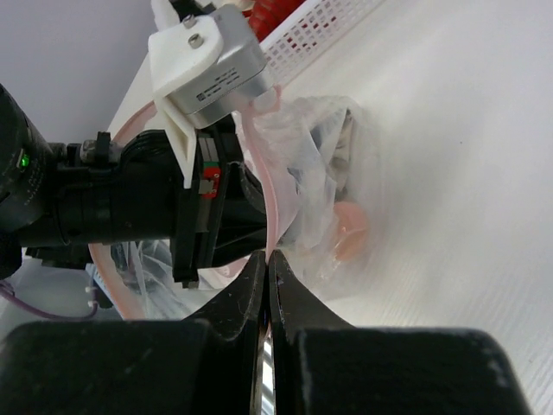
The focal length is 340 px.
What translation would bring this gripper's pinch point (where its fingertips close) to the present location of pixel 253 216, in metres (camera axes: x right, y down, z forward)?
(-0.011, -0.016, 0.075)

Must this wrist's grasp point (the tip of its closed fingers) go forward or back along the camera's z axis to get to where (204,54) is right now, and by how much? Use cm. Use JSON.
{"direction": "back", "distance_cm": 2.5}

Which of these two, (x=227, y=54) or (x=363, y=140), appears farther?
(x=363, y=140)

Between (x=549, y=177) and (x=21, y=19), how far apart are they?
77.6 cm

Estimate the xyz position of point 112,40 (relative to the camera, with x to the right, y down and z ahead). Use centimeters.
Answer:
(-32.9, -34.3, 67.4)

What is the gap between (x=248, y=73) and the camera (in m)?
0.134

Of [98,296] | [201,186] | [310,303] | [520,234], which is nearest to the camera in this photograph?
[310,303]

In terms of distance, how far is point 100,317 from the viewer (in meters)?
0.541

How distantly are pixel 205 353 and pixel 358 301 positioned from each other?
335 millimetres

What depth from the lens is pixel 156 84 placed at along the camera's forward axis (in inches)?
5.06

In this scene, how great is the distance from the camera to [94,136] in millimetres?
735

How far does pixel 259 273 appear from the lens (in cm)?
11.2

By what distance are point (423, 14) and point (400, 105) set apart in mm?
112

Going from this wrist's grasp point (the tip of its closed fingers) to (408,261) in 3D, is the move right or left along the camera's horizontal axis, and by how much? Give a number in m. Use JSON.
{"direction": "right", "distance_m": 0.133}

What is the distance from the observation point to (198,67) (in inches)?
4.87

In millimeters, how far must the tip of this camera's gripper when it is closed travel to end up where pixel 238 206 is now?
67

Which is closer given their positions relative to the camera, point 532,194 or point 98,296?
point 532,194

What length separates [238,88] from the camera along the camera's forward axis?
5.42 inches

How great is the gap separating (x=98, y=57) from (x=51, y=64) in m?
0.088

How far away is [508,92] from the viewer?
1.045ft

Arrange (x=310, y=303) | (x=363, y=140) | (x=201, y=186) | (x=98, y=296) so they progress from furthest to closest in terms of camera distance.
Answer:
1. (x=98, y=296)
2. (x=363, y=140)
3. (x=201, y=186)
4. (x=310, y=303)

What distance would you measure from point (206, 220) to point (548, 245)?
10.97 inches

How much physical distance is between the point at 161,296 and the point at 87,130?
45.6 centimetres

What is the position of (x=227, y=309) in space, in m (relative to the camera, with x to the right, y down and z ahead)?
(-0.012, 0.024, 0.083)

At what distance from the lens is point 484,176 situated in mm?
312

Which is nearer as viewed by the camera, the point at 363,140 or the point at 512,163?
the point at 512,163

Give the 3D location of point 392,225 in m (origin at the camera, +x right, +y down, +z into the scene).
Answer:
(0.119, 0.015, 0.346)
